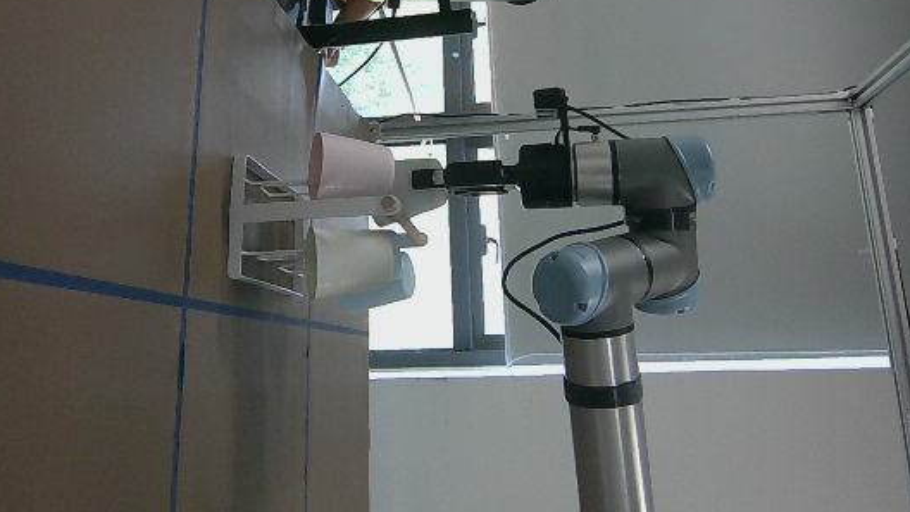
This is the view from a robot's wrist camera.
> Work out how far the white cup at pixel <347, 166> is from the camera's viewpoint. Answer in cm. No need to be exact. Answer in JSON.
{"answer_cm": 85}
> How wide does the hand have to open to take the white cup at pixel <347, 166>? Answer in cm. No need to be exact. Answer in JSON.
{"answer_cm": 6}
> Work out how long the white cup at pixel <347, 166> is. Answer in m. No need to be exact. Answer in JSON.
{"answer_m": 0.09}
